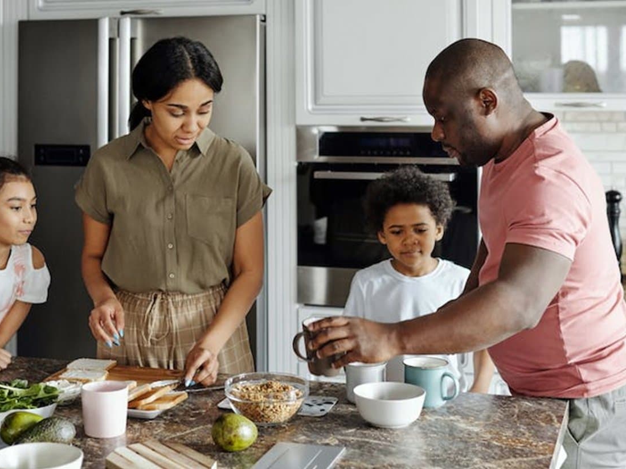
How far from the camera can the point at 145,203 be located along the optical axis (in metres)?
2.70

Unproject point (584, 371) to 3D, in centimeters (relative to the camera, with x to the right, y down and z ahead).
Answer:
(50, 25, 197)

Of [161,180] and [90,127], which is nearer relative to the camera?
[161,180]

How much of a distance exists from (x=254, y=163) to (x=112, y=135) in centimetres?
51

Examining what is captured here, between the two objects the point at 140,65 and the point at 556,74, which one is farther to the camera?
the point at 556,74

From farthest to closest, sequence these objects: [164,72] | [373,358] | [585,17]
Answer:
[585,17]
[164,72]
[373,358]

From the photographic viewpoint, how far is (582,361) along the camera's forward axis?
197cm

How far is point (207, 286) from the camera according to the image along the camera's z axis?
2719 mm

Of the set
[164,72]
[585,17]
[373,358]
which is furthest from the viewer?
[585,17]

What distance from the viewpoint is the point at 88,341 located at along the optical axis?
3629mm

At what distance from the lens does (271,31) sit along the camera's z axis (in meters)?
3.44

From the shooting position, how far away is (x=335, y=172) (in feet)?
11.2

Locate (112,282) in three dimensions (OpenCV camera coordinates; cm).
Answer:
(-53, 13, 278)

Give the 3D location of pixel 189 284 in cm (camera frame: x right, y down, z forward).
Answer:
(-31, 13, 269)

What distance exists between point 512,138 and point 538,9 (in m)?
1.53

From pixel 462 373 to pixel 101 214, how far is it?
3.77 ft

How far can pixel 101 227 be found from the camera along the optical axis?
2727 mm

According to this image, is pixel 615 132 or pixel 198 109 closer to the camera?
pixel 198 109

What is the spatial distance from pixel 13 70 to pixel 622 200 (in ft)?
7.14

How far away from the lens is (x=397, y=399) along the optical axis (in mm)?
1924

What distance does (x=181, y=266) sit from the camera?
269cm

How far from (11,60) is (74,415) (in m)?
2.06

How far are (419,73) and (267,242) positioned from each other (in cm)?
74
